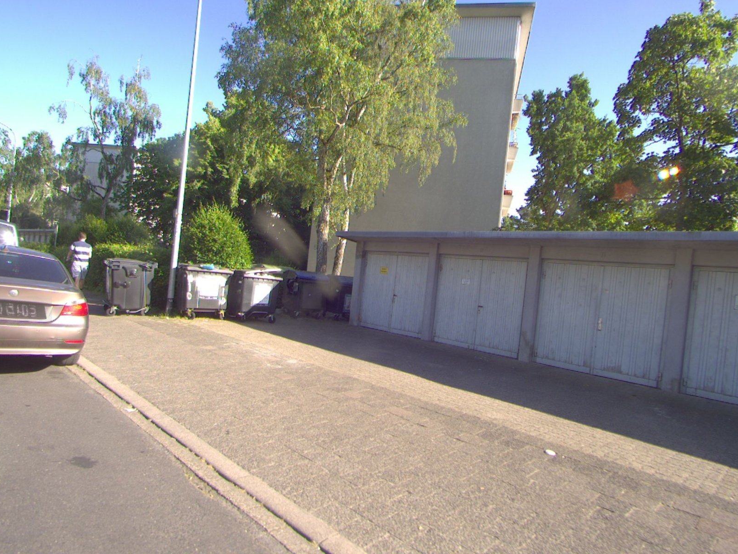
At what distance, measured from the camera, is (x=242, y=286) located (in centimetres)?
1183

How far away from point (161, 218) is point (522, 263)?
45.7 m

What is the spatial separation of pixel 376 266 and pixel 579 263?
599cm

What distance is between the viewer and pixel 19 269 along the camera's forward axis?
551 cm

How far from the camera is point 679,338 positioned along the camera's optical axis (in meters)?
8.10

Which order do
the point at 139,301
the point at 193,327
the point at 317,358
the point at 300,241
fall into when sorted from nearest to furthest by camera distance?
the point at 317,358 < the point at 193,327 < the point at 139,301 < the point at 300,241

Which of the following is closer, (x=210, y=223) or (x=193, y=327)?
(x=193, y=327)

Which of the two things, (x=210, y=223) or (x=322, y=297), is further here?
(x=322, y=297)

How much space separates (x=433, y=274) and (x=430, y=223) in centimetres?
1382

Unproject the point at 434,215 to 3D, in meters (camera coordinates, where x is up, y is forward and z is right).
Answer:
(3.30, 25.47, 3.68)

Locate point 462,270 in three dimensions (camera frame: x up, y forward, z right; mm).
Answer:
(156, 11637, 2407)

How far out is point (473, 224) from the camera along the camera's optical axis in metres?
24.9

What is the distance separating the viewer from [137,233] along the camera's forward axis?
18886 mm

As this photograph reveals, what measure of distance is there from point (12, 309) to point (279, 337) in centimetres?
539

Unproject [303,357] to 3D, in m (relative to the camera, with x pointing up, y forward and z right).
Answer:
(-1.37, 8.01, -1.15)

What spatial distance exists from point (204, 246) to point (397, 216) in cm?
1509

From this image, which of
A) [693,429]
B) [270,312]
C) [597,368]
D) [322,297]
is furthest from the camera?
[322,297]

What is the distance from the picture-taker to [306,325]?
42.5 ft

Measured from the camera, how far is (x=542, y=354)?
10.0m

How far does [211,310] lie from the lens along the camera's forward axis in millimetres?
11686

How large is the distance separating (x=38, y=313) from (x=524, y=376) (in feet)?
24.6

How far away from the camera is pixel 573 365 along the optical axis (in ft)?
31.2
